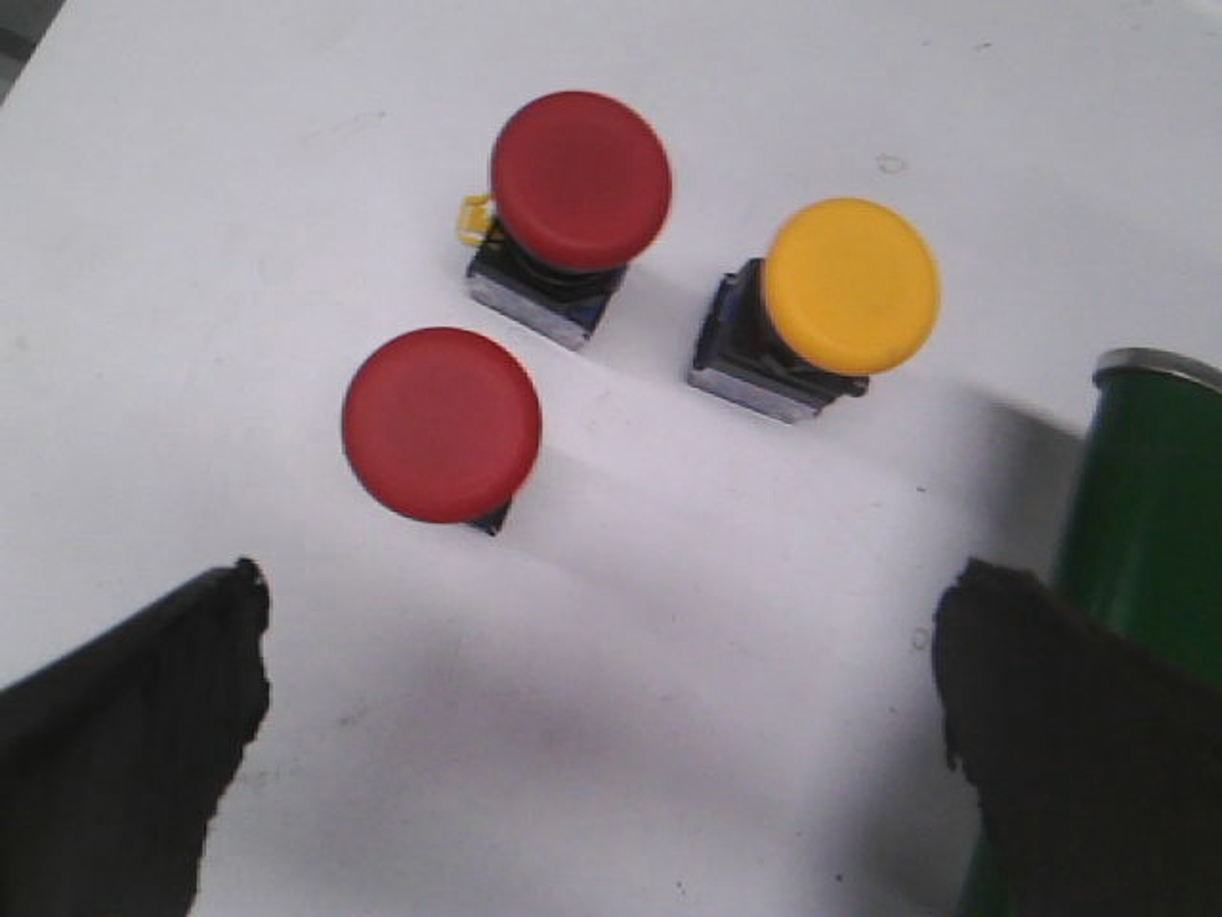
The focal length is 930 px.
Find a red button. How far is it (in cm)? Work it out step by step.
Pixel: (443, 419)
Edges: (342, 426), (541, 426)
Apparent size = 541 - 342 = 199 px
True size ≈ 3.8 cm
Distance = focal length * true size / apparent size = 930 * 3.8 / 199 = 17.8 cm
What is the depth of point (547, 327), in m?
0.253
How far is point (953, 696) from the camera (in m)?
0.102
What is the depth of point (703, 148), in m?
0.279
